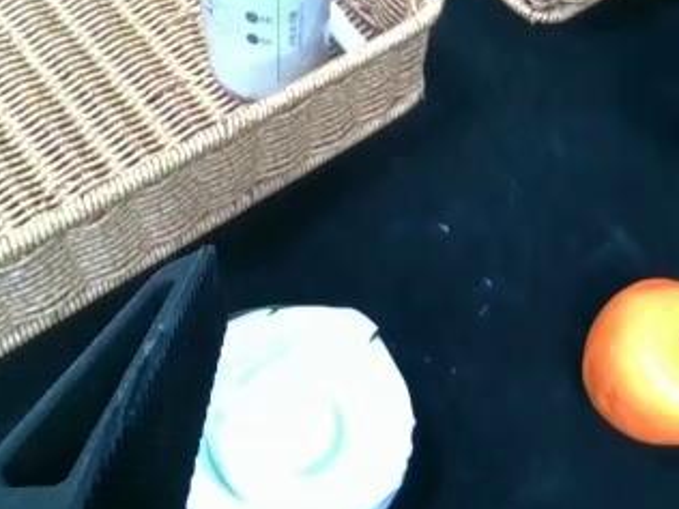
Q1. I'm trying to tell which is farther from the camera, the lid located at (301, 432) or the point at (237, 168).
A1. the point at (237, 168)

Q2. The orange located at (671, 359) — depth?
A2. about 27.8 cm

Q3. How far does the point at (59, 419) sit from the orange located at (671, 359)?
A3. about 25.9 cm

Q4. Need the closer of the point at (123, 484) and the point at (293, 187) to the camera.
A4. the point at (123, 484)

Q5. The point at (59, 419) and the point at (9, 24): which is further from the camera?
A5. the point at (9, 24)

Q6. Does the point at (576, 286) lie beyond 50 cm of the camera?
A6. no

